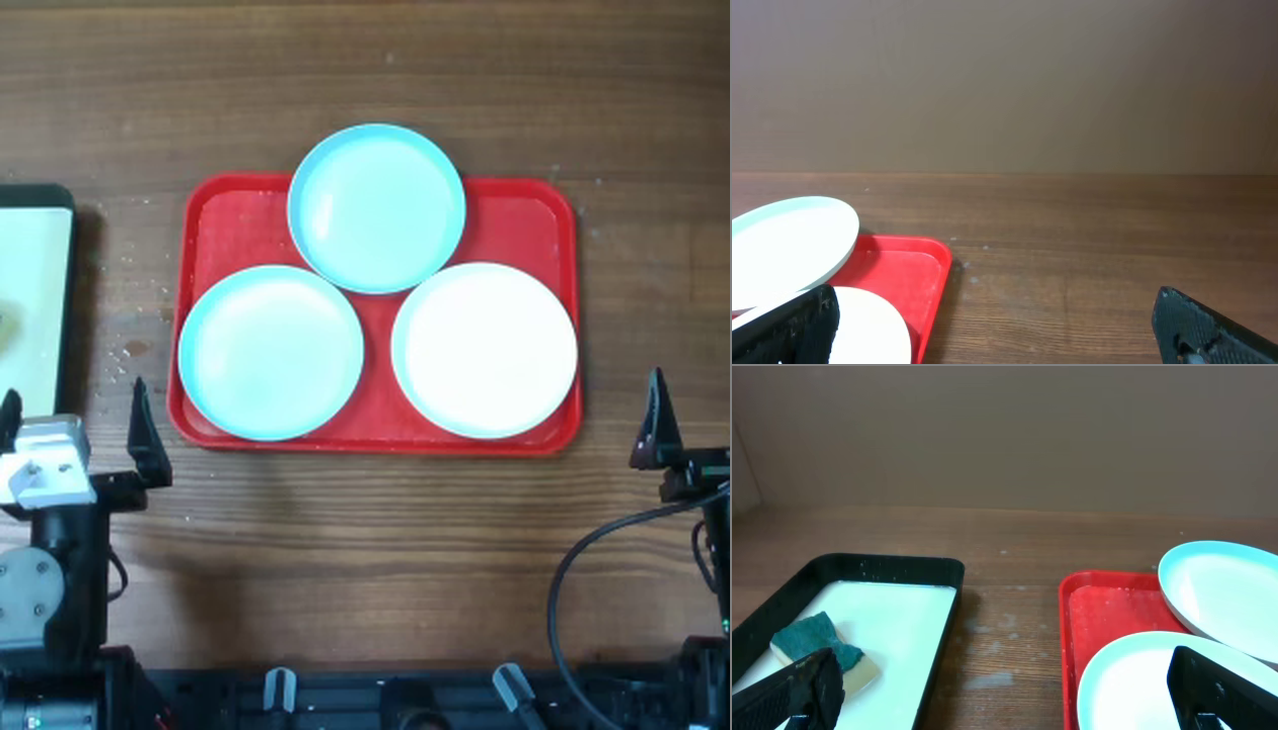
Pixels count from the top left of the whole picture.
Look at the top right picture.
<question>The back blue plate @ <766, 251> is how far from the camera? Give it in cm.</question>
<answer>Roughly 40.3 centimeters from the viewpoint.</answer>
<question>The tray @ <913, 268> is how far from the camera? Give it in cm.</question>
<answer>Roughly 38.7 centimeters from the viewpoint.</answer>
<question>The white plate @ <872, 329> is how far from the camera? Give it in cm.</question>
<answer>Roughly 29.5 centimeters from the viewpoint.</answer>
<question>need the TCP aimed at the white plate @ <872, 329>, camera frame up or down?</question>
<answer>Down in the wrist-cam view.</answer>
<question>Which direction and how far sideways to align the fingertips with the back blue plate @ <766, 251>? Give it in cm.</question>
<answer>28.6 centimeters to the left to line up with the back blue plate @ <766, 251>.</answer>
